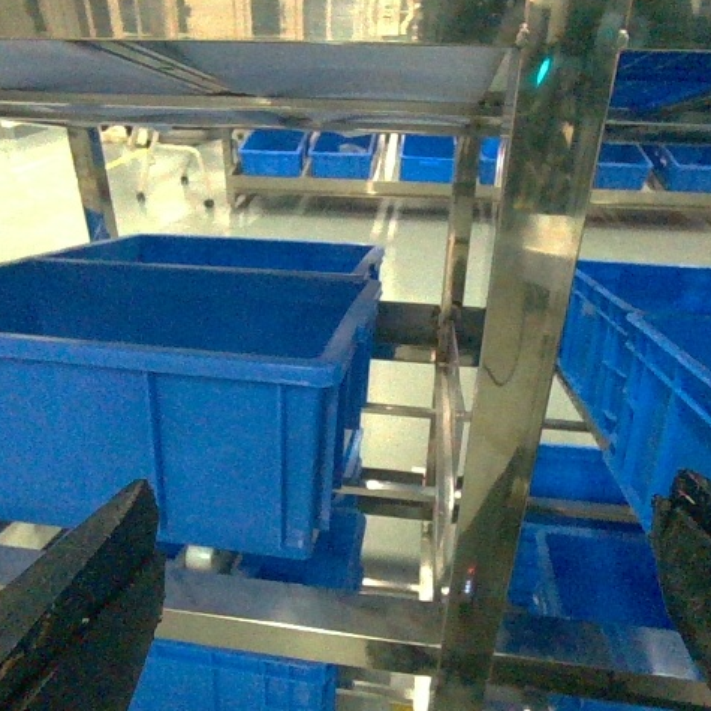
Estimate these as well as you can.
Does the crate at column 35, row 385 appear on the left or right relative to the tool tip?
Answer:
left
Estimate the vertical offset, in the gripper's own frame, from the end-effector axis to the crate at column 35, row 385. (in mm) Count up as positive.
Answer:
-174
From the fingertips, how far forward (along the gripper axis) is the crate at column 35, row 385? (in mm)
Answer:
312
